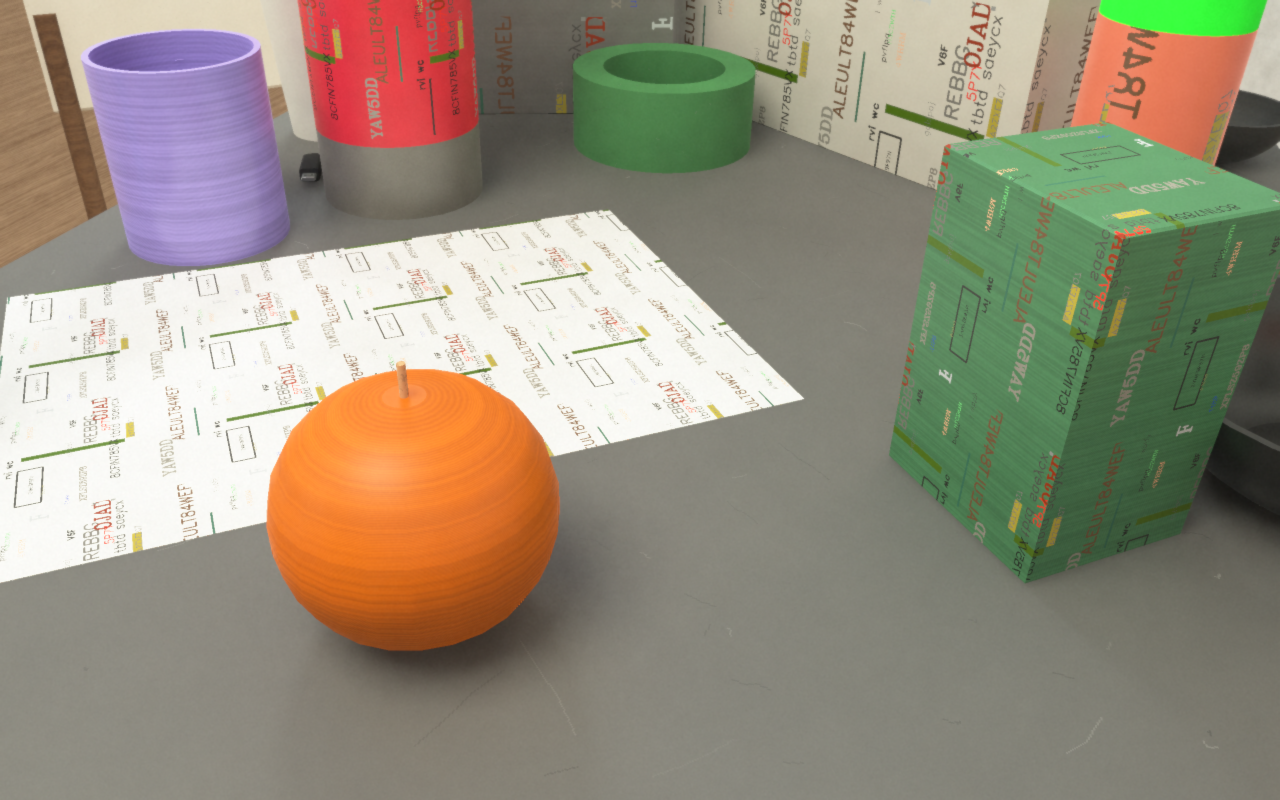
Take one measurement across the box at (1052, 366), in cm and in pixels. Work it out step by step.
Actual size ≈ 14.0 cm
Opposite edges: (985, 545), (1139, 135)
Size in pixels = √((1139 - 985)² + (545 - 135)²) = 438 px
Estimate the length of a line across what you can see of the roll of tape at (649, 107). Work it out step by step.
Actual size ≈ 10.9 cm
Opposite edges: (573, 107), (752, 107)
Size in pixels = 752 - 573 = 179 px
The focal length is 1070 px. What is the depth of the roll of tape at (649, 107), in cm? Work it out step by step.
Depth = focal length × actual size / size in pixels = 1070 × 10.9 / 179 = 65.2 cm
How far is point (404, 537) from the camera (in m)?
0.269
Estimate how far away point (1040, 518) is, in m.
0.329
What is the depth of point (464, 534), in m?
0.273
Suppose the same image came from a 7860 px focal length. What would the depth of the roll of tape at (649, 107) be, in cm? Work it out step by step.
Depth = focal length × actual size / size in pixels = 7860 × 10.9 / 179 = 478.6 cm
